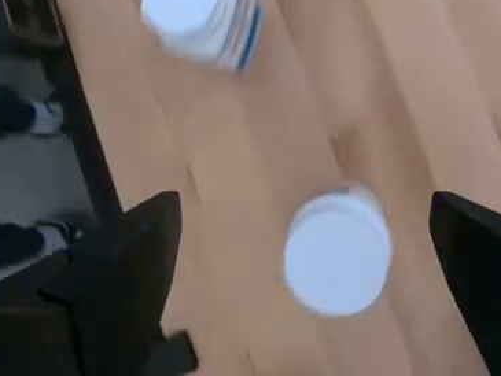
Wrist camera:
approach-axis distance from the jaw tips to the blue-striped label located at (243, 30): 16.6 centimeters.
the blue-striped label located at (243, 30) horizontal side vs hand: Left.
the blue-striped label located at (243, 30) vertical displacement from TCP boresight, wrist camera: Up 2.1 centimeters.
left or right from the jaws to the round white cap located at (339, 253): Right.
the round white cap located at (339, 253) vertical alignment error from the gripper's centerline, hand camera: Down 5.4 centimeters.
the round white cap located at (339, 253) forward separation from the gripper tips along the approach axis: 5.7 centimeters.
